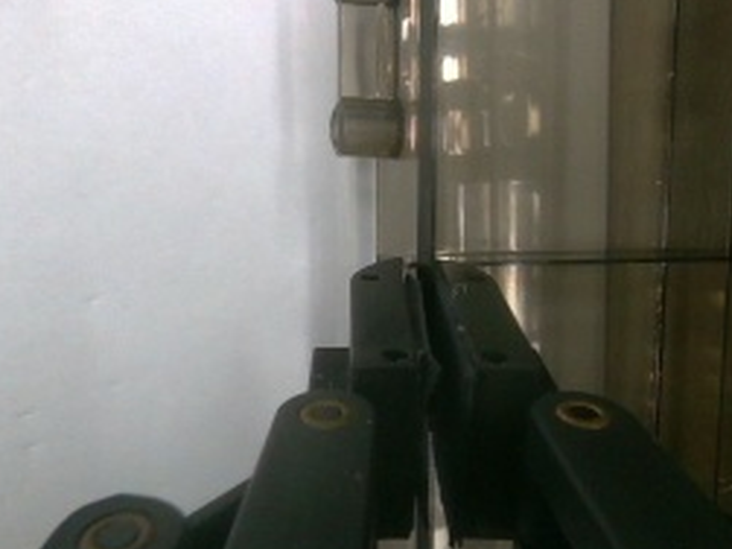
(1) Is the surface at x=374, y=252 less than 96 mm out from the lens? Answer yes or no.
Solution: no
(2) How far does the camera sit from the hinge seen at x=371, y=51? Answer in millimeters. Digits only.
Solution: 110
(3) What's the camera depth reading for the box seen at x=613, y=153? Answer in millimeters. Digits only.
Solution: 124
